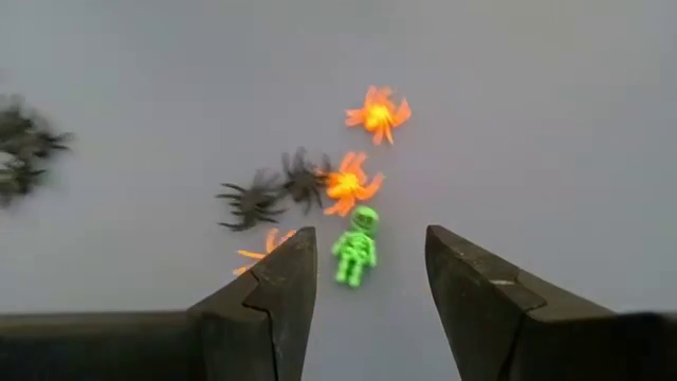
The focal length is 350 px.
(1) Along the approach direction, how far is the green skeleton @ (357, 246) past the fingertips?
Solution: 3.7 cm
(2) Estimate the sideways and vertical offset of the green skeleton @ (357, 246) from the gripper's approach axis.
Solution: left 0.2 cm, down 2.0 cm
